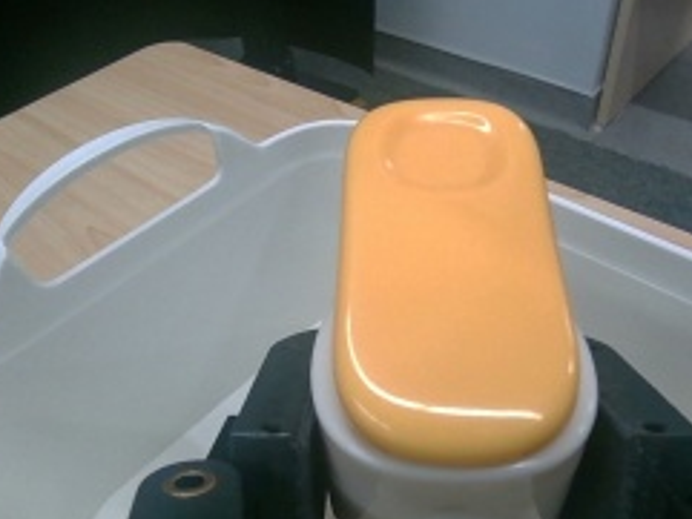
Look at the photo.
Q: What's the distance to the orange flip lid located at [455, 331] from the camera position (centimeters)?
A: 7.2
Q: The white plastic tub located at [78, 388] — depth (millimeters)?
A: 200
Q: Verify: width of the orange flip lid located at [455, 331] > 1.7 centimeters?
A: Yes.
